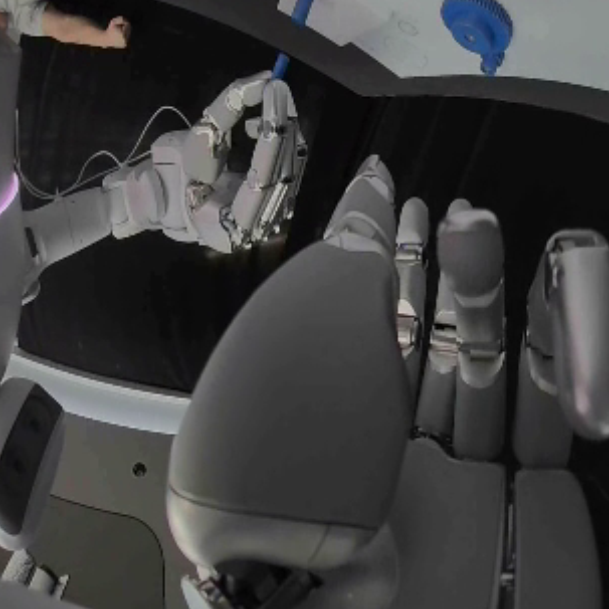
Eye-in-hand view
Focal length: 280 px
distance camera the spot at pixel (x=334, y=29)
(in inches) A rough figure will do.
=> Depth: 11 inches.
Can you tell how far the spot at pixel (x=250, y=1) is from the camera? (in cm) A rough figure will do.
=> It's about 32 centimetres away.
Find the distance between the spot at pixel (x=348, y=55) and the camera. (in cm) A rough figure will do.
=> That's 38 centimetres.
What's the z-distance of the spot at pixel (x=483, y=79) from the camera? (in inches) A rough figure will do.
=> It's 8 inches away.
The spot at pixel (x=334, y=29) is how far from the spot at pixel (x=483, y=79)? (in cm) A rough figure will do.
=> That's roughly 20 centimetres.
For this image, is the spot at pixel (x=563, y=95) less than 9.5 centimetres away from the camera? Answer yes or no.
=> No
